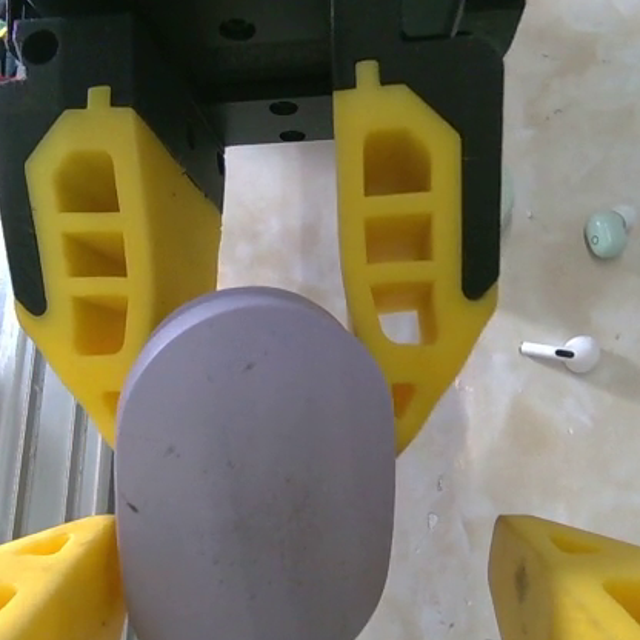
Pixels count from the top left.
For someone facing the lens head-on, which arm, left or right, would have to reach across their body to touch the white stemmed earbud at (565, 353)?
Right.
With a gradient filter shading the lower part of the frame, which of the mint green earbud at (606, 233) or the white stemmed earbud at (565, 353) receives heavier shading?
The white stemmed earbud.
